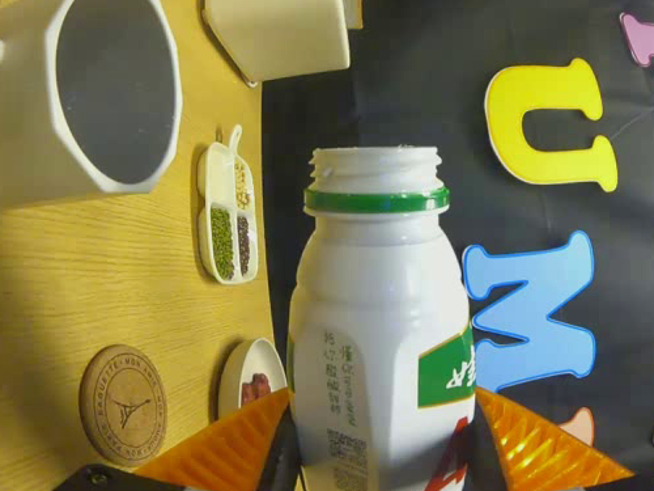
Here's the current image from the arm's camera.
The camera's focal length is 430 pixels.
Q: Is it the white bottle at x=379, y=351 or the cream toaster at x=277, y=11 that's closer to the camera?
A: white bottle
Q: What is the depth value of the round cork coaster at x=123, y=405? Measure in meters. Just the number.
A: 0.256
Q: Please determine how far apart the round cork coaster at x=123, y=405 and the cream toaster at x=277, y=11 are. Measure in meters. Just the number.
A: 0.475
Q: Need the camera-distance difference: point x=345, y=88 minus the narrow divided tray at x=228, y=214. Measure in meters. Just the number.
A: 0.310
